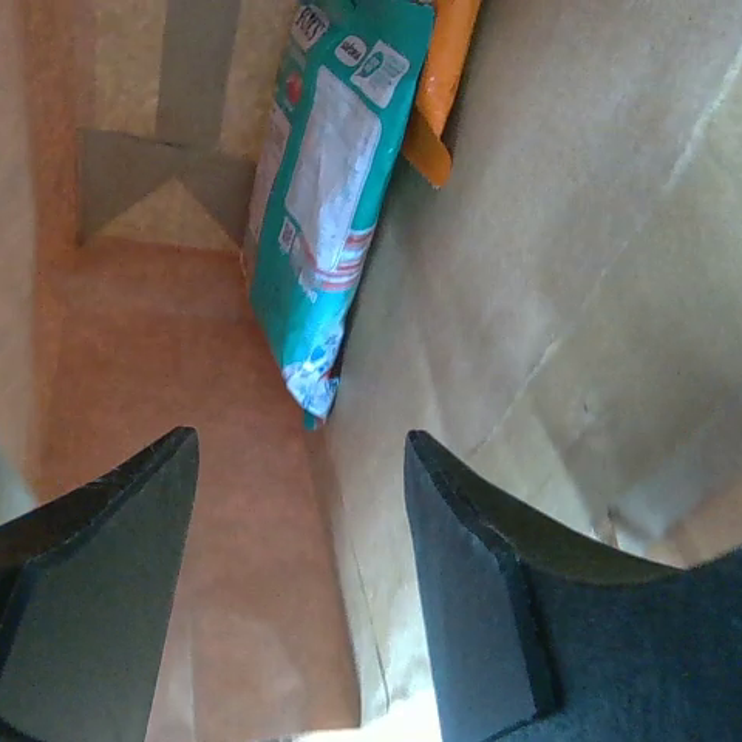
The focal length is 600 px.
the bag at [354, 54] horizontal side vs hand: Right.
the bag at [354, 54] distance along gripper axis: 5.4 in.
